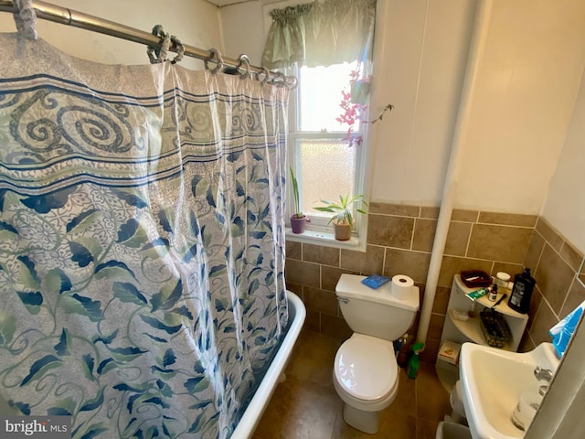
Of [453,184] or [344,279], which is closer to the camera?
[453,184]

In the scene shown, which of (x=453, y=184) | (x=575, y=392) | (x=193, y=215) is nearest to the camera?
(x=575, y=392)

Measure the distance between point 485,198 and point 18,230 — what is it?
1731 mm

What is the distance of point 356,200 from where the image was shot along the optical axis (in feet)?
5.49

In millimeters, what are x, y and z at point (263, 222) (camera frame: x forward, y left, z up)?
(1226, 138, -15)

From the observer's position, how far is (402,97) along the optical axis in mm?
1303

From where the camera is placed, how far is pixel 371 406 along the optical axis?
3.95 feet

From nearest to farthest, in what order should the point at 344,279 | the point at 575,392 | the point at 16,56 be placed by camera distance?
the point at 575,392
the point at 16,56
the point at 344,279

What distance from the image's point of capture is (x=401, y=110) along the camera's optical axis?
132 centimetres

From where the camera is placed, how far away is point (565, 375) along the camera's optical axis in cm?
35

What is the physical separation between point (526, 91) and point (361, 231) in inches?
39.3

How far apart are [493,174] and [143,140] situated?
150 centimetres

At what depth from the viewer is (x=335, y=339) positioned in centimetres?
197

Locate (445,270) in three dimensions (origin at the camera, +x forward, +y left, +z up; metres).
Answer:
(1.49, -0.89, -0.29)

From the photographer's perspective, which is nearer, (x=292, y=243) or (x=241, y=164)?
(x=241, y=164)

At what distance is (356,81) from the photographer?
1375 millimetres

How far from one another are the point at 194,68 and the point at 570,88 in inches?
69.9

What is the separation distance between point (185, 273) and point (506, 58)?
1.54m

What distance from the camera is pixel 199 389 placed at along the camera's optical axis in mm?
826

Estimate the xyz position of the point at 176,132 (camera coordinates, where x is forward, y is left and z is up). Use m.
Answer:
(0.74, 0.33, 0.25)

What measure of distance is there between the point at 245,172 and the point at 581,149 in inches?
52.3

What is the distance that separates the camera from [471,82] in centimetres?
113
